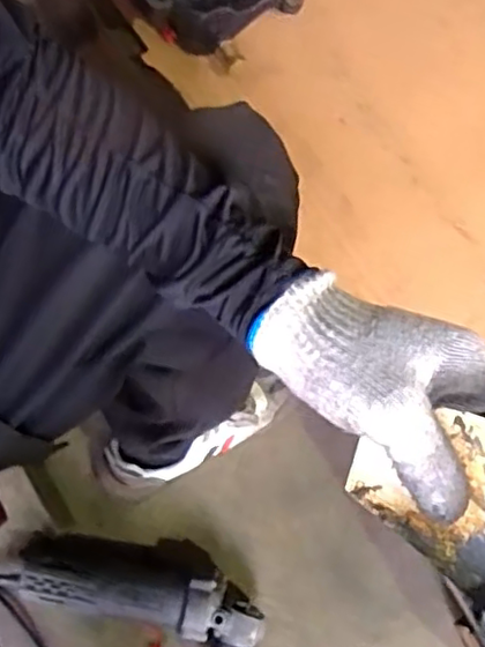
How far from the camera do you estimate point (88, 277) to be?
0.45 m

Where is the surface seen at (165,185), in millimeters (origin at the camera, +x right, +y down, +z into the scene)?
(-39, -71, 375)

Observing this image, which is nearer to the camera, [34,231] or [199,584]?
[34,231]

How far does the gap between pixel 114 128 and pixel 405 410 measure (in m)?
0.21

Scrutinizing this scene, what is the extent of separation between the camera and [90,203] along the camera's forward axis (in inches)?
15.75

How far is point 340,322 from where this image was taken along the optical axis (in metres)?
0.34

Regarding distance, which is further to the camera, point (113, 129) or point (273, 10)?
point (273, 10)

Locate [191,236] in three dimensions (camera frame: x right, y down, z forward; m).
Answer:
(-0.026, -0.045, 0.373)

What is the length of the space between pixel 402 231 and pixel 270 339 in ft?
1.52

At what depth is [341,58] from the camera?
0.83 meters

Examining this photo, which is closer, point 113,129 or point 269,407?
point 113,129

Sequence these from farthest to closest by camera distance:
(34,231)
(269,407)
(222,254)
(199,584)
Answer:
(269,407) → (199,584) → (34,231) → (222,254)

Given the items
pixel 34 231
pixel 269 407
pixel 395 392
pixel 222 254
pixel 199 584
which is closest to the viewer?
pixel 395 392

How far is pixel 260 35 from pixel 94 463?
525 mm

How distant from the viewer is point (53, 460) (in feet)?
2.64

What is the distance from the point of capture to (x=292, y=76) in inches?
32.09

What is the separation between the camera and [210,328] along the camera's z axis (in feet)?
1.63

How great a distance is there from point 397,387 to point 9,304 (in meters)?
0.27

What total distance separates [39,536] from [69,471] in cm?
7.6

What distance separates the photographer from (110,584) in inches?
28.86

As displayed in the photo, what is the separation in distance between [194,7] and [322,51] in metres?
0.15

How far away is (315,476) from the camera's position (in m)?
0.81

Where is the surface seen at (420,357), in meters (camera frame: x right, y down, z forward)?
(0.082, 0.016, 0.324)
